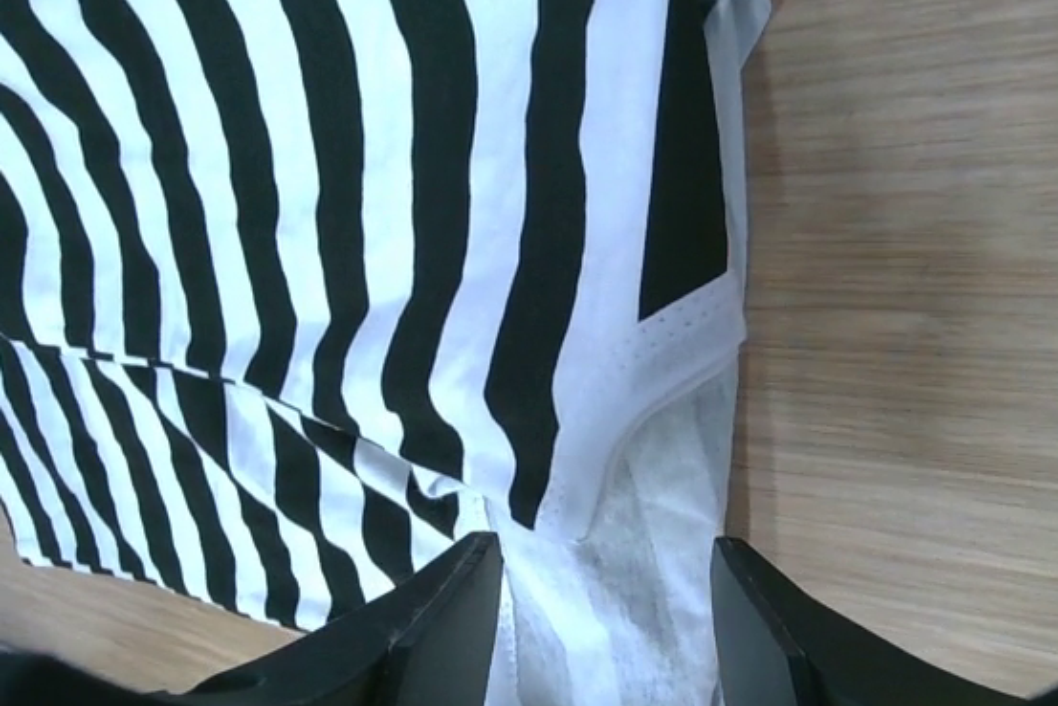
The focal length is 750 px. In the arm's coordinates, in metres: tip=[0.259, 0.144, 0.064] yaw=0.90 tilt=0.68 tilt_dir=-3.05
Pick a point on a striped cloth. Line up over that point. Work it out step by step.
Striped cloth: at (368, 268)
Spot straight below the gripper: (662, 491)
Offset right in the picture ≈ -0.088 m
Offset up in the picture ≈ 0.044 m
Picture right, in the arm's axes = (cos(yaw), sin(yaw)) = (cos(0.90), sin(0.90)) = (0.622, 0.783)
Picture up, in the arm's axes = (-sin(yaw), cos(yaw)) = (-0.783, 0.622)
Move = offset right * picture right + offset up * picture up = -0.088 * (0.622, 0.783) + 0.044 * (-0.783, 0.622) = (-0.089, -0.042) m
Goal = tip + move = (0.259, 0.144) + (-0.089, -0.042) = (0.170, 0.102) m
Distance to move = sqrt((-0.089)^2 + (-0.042)^2) = 0.098 m
Already lined up (within 0.02 m)? 0.098 >= 0.02, so no
